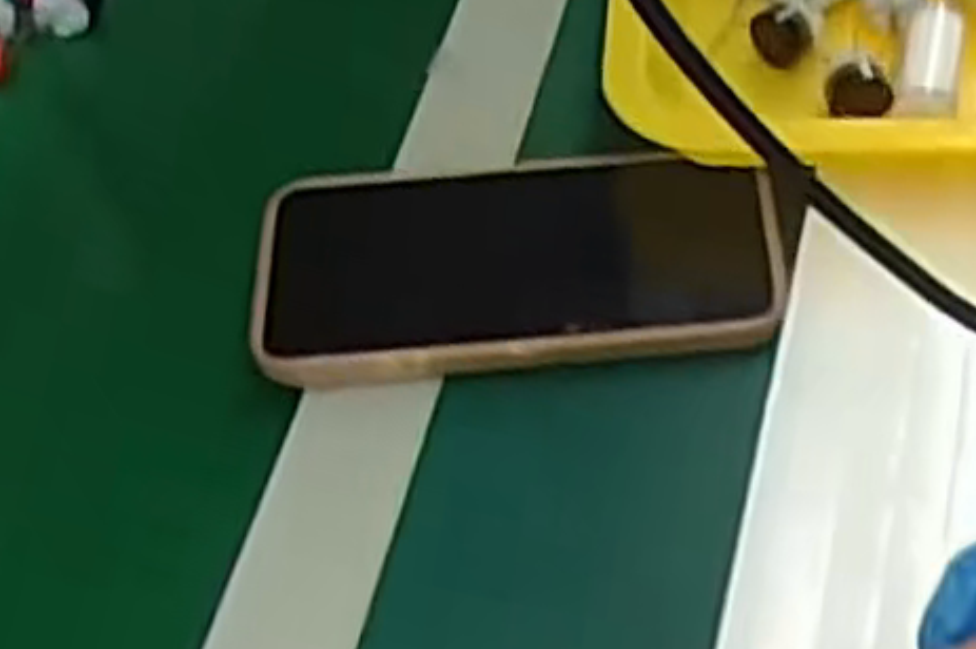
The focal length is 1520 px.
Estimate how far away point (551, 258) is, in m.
0.47
